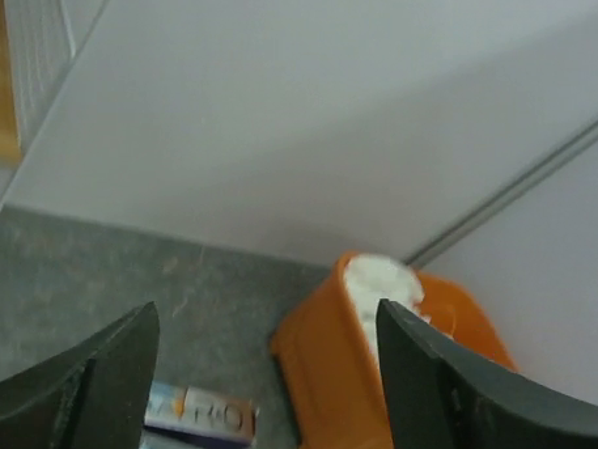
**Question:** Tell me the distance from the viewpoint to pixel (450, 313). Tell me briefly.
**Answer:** Pixel (450, 313) sits about 35 inches away.

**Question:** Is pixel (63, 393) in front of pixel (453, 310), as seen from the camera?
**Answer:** Yes.

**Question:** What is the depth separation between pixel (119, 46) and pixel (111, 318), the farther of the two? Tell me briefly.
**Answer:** Just about 4 inches.

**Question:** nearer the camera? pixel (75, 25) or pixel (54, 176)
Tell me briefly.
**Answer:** Closer: pixel (75, 25)

